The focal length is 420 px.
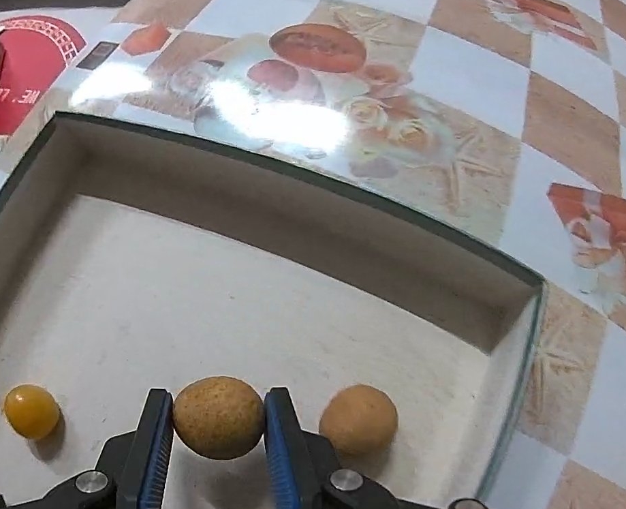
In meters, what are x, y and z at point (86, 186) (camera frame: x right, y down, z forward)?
(-0.105, -0.035, 0.176)

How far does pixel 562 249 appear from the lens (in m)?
0.168

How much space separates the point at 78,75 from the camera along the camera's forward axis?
0.210 m

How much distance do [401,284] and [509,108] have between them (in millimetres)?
121

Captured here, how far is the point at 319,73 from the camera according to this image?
0.202m

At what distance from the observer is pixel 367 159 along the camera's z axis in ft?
0.597

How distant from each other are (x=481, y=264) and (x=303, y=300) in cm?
6.7

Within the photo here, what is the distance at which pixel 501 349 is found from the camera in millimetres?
141

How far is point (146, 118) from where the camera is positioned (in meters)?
0.193

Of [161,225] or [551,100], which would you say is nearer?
[161,225]

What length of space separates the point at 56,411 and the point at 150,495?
9.1 centimetres

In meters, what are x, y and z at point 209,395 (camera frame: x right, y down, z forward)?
(-0.027, 0.038, 0.106)

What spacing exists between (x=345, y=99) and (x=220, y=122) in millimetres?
62

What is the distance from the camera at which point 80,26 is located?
1.019 metres

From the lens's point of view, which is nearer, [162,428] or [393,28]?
[162,428]

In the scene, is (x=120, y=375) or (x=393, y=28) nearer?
(x=120, y=375)

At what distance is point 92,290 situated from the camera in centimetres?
15.6

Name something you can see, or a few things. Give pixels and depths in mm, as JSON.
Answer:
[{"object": "brown fruit", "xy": [217, 422], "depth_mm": 103}]
